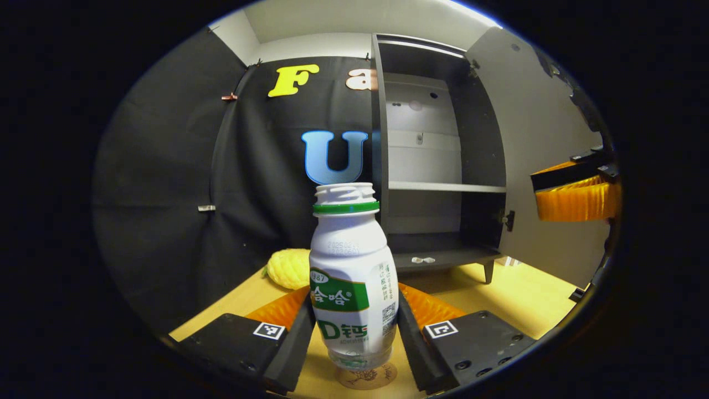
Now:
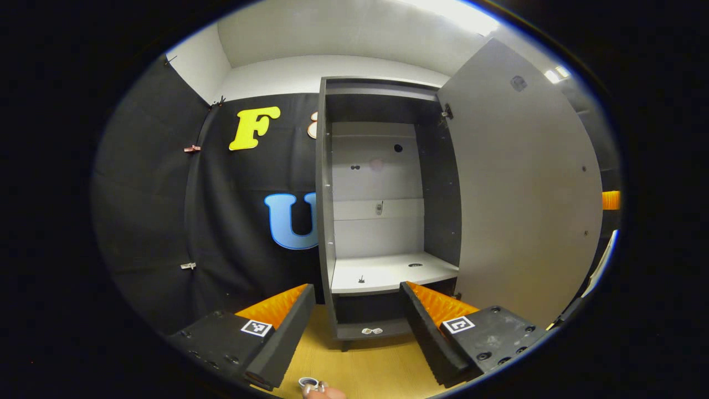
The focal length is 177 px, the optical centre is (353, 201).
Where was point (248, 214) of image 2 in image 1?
[282, 150]
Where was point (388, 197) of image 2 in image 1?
[427, 131]
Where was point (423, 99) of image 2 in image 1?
[454, 56]
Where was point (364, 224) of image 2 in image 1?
[406, 153]
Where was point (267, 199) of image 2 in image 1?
[304, 136]
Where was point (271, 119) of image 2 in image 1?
[311, 74]
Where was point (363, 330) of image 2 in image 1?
[413, 259]
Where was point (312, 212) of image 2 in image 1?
[351, 148]
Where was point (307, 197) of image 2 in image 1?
[345, 135]
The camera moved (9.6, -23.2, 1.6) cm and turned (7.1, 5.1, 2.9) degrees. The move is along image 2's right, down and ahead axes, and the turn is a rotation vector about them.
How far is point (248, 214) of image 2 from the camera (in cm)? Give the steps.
In image 1: (282, 150)
Lens distortion: too large to triangulate
Depth ≈ 76.3 cm
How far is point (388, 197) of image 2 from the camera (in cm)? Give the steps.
In image 1: (427, 131)
Lens distortion: too large to triangulate
Depth ≈ 67.1 cm
